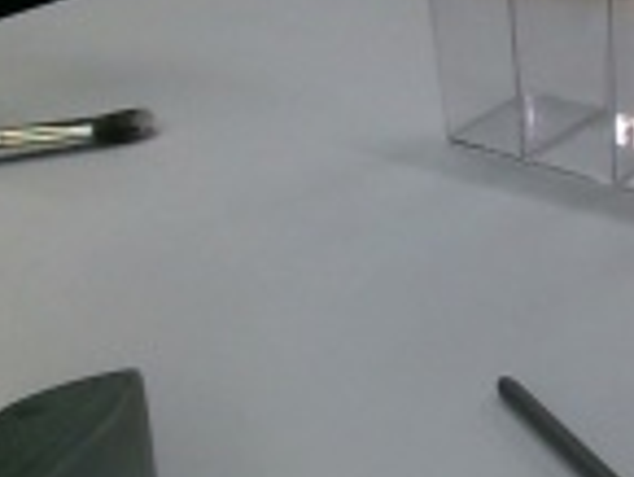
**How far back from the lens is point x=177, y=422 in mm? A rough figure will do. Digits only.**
261

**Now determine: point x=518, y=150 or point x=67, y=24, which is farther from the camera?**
point x=67, y=24

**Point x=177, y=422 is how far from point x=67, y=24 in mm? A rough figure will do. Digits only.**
407

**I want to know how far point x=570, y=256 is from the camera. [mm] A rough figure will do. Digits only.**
294

